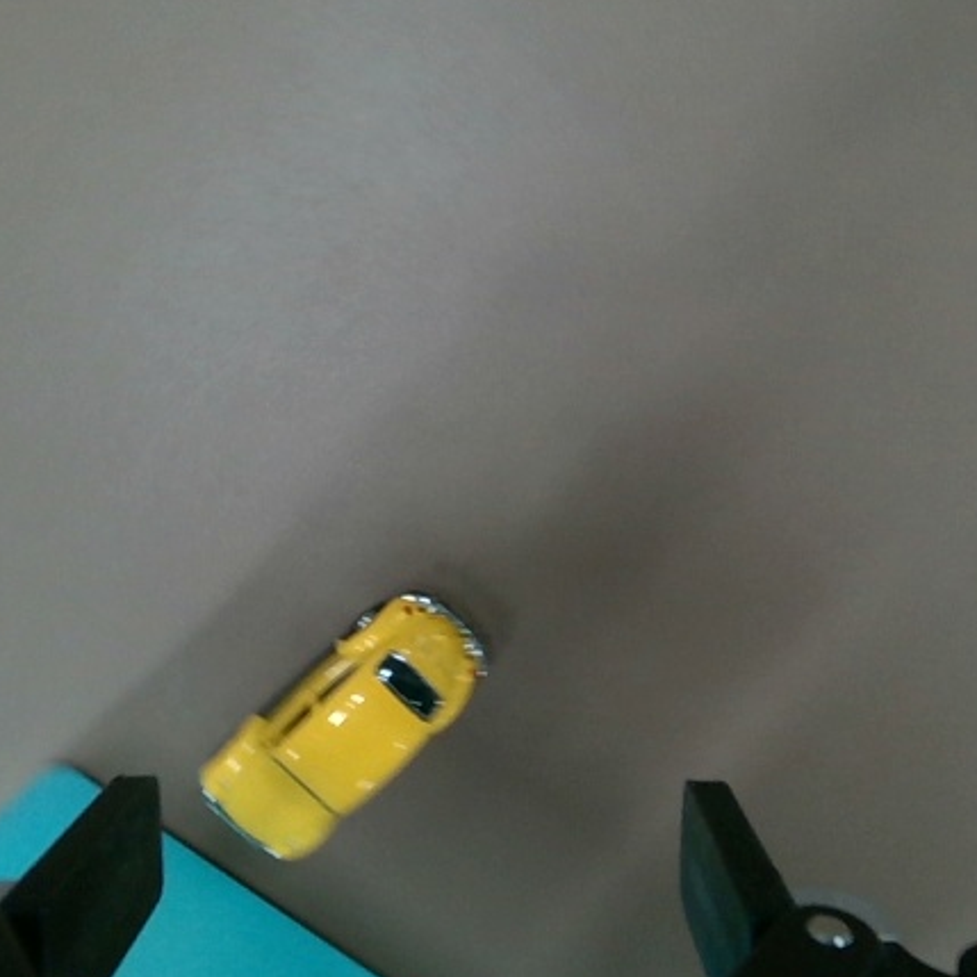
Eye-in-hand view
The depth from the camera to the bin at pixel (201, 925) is 27.9 cm.
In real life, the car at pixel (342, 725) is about 9.5 cm long.
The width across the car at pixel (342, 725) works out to 4.5 cm.
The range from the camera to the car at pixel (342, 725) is 26.7 cm.
